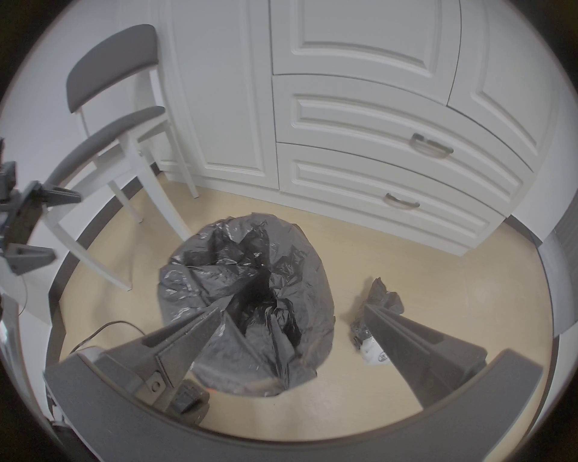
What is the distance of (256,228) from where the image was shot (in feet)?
0.79

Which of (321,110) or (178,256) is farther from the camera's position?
(321,110)

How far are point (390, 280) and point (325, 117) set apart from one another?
0.49m

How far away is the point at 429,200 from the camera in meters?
0.35

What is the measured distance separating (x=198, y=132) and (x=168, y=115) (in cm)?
17.9

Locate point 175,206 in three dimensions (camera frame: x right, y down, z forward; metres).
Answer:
(-0.553, -0.121, 0.656)

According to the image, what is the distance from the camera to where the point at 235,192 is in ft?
2.21

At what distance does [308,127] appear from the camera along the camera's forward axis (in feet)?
1.16

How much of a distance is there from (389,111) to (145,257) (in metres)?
0.89

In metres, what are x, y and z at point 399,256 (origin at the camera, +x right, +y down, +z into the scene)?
(0.384, 0.085, 0.468)

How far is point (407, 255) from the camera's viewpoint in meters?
0.47

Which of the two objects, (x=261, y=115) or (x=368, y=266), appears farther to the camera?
(x=368, y=266)

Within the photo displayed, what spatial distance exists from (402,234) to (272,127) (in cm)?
56.3

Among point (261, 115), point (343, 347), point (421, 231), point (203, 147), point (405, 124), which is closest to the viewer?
point (405, 124)

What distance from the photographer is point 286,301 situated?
16.2 cm

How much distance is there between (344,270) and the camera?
1.473 feet

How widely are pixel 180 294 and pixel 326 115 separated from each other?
44.9cm

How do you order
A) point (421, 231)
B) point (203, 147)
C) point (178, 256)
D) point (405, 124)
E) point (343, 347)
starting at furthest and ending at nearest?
point (203, 147)
point (421, 231)
point (343, 347)
point (405, 124)
point (178, 256)

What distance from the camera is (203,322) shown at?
0.226 feet

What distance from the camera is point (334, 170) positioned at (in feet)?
1.39

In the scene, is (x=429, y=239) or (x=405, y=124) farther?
(x=429, y=239)

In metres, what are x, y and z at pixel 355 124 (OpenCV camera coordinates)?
(0.156, -0.251, 0.304)

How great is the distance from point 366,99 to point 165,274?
49.1 centimetres
